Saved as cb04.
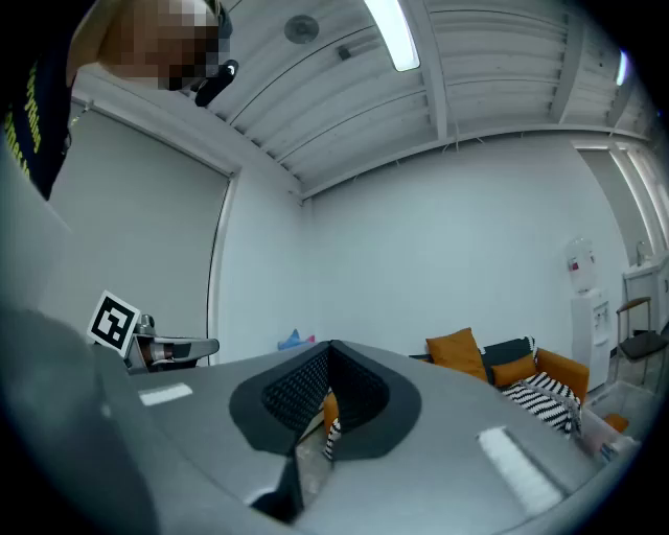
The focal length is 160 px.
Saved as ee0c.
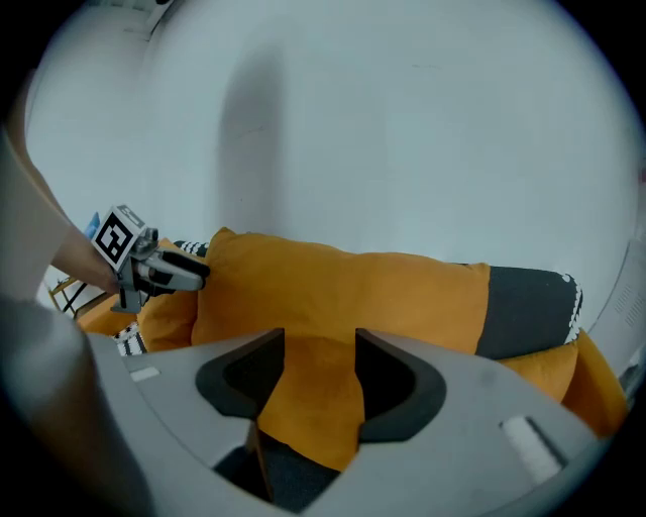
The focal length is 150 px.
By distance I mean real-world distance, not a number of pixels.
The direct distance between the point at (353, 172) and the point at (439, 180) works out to 0.153 metres.
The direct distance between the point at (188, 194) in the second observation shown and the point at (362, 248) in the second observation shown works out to 0.651 metres.
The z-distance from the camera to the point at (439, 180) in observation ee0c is 0.209 metres.
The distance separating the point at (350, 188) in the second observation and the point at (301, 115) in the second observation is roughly 0.184 metres.
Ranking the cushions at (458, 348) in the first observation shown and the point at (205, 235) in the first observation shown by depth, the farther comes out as the point at (205, 235) in the first observation shown.
